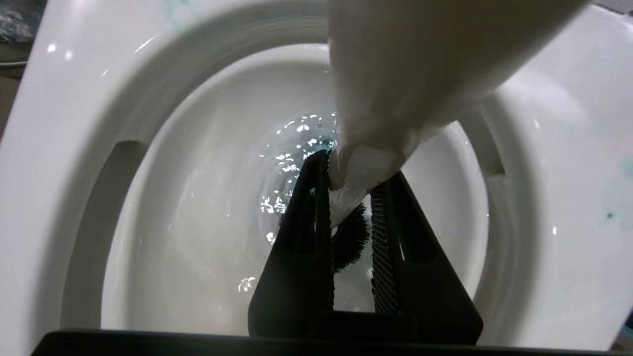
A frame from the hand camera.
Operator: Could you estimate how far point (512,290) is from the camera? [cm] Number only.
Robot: 20.6
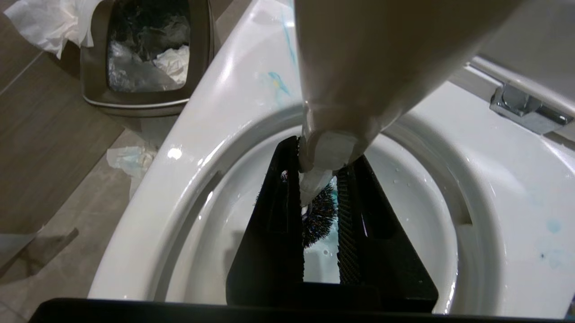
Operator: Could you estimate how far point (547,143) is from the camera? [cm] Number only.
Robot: 27.6
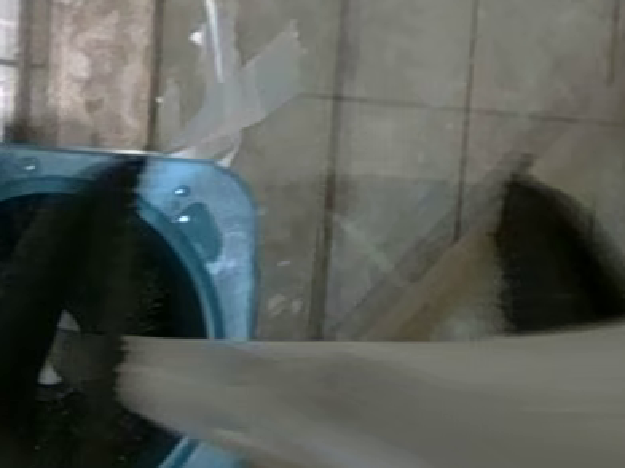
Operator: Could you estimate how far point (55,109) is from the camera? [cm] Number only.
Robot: 36.2
